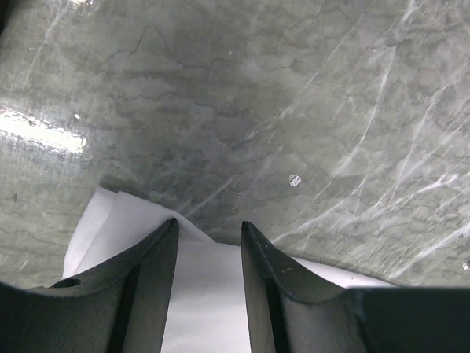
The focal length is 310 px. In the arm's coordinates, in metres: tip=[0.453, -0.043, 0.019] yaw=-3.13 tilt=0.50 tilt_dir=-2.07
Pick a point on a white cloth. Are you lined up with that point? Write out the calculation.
White cloth: at (206, 338)
Where the gripper would land: (204, 219)
Gap right in the picture ≈ -0.001 m
Gap up in the picture ≈ -0.085 m
Picture right, in the arm's axes = (cos(yaw), sin(yaw)) = (cos(-3.13), sin(-3.13)) = (-1.000, -0.012)
Picture up, in the arm's axes = (-sin(yaw), cos(yaw)) = (0.012, -1.000)
Move = gap right * picture right + gap up * picture up = -0.001 * (-1.000, -0.012) + (-0.085) * (0.012, -1.000) = (0.000, 0.085) m
Goal = tip + move = (0.453, -0.043) + (0.000, 0.085) = (0.453, 0.042) m
Length of the move = sqrt(0.000^2 + 0.085^2) = 0.085 m
Lined up (within 0.02 m)? 0.085 >= 0.02, so no
